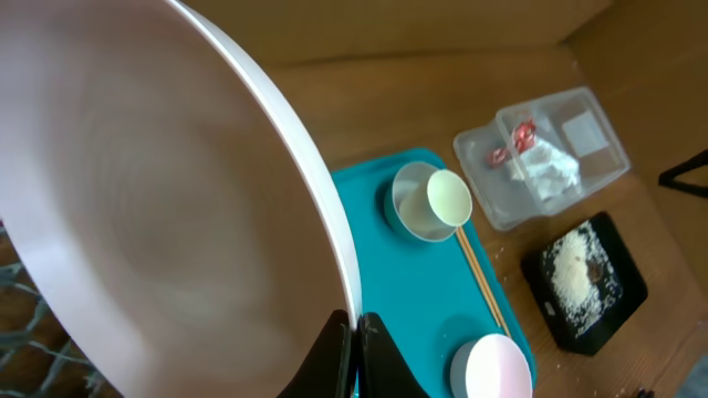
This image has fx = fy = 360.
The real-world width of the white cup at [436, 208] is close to 10cm.
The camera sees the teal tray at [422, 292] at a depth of 52cm.
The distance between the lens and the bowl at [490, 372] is 49cm.
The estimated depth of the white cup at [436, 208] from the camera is 46cm.
